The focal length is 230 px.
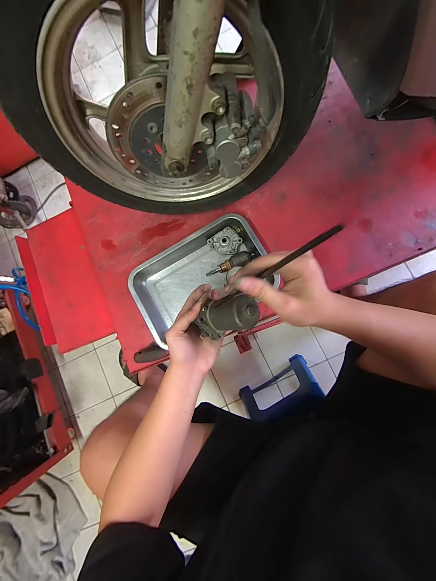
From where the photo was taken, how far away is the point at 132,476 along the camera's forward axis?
314 mm

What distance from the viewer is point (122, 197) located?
473 mm

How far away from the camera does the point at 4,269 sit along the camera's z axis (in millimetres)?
1019

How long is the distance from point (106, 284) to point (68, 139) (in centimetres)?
33.1

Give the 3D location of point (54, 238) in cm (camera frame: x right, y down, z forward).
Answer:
(-45.7, -14.6, 63.7)

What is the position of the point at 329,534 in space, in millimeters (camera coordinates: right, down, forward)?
(98, 214, 200)

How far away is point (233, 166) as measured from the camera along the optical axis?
0.330m

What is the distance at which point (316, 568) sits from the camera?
0.596 feet

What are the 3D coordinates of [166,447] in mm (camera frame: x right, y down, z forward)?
(-74, 227, 330)

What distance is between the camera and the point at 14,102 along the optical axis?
28.1cm

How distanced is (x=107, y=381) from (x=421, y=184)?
3.797ft

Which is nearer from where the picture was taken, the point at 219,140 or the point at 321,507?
the point at 321,507

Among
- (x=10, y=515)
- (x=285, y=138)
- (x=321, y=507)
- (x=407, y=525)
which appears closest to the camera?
(x=407, y=525)

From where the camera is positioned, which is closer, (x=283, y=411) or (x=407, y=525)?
(x=407, y=525)

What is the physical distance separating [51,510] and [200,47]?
4.487 feet

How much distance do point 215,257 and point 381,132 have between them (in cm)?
49.1

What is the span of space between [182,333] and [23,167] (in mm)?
1275

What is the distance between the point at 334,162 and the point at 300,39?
34.9cm

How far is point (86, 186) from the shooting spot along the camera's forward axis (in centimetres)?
43.5

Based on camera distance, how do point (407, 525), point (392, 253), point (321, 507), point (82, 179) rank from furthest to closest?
point (392, 253)
point (82, 179)
point (321, 507)
point (407, 525)

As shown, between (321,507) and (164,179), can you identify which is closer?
(321,507)

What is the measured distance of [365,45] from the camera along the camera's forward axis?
313 millimetres

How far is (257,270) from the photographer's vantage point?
0.839 ft
